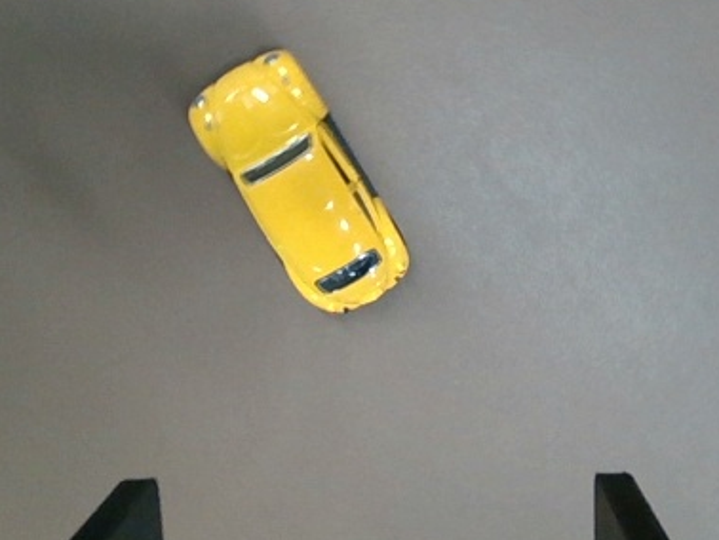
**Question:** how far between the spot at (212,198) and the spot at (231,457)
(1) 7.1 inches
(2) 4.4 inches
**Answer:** (2) 4.4 inches

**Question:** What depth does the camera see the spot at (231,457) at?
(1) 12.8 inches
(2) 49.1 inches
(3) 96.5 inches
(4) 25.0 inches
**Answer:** (1) 12.8 inches

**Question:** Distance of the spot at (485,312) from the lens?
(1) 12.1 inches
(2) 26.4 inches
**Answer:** (1) 12.1 inches

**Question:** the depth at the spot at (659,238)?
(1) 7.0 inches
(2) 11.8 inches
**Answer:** (2) 11.8 inches

